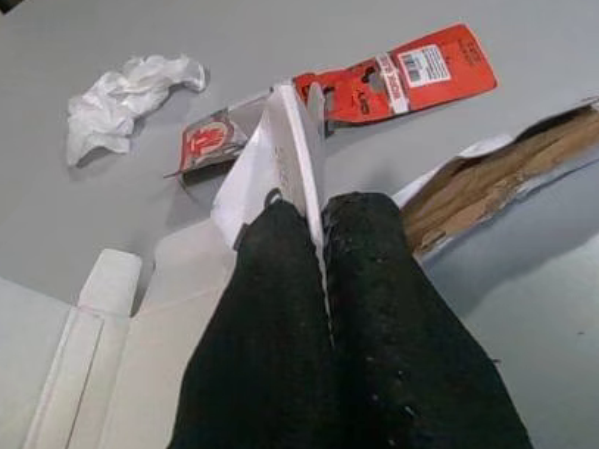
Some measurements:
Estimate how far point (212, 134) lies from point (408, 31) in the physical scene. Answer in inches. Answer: 4.5 in
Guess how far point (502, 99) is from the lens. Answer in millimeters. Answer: 252 mm
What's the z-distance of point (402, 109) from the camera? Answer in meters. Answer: 0.266 m
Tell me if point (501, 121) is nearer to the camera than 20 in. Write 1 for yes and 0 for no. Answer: 1
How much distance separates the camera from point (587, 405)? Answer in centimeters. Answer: 17.0 cm
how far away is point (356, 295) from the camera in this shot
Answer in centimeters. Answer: 7.2 cm
